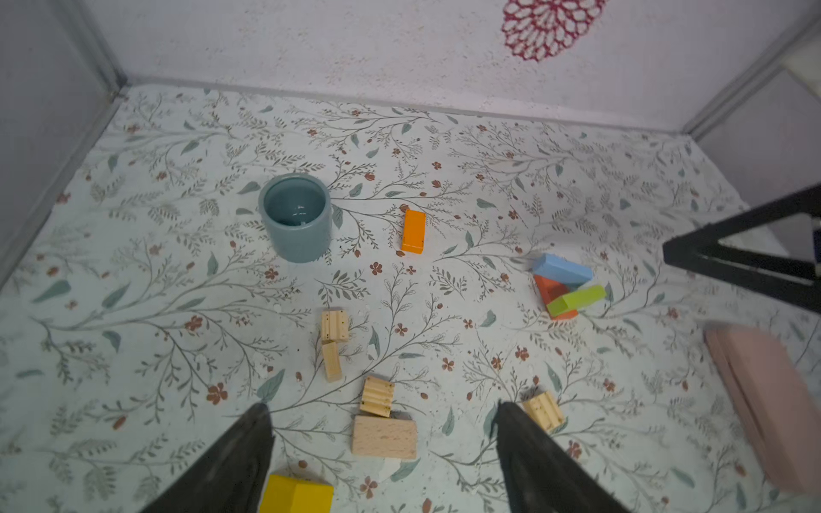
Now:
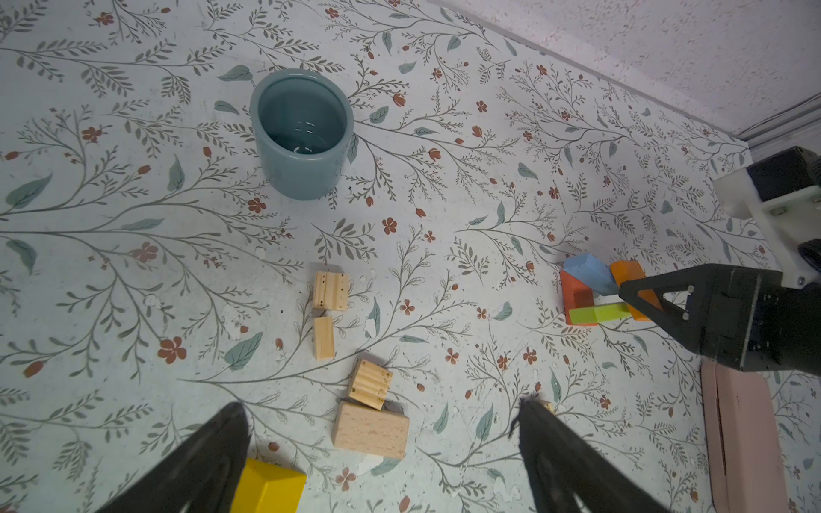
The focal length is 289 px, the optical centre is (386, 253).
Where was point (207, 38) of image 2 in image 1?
[227, 170]
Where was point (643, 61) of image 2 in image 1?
[567, 100]
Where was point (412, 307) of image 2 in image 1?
[405, 328]
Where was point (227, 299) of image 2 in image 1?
[255, 347]
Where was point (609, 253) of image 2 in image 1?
[578, 252]
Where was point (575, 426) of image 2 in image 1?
[582, 413]
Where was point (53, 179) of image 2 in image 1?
[131, 284]
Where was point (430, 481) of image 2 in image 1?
[447, 481]
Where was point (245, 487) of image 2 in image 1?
[281, 494]
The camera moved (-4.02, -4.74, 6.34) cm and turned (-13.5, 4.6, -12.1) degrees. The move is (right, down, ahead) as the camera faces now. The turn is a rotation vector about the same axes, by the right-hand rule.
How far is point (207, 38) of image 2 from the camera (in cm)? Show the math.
Same point in image 1: (227, 170)
Lens distortion: small, but non-square pixels can throw off triangulation
Depth ≈ 29.2 cm
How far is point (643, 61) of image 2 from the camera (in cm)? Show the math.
Same point in image 1: (567, 100)
Lens distortion: small, but non-square pixels can throw off triangulation
Depth ≈ 49.7 cm
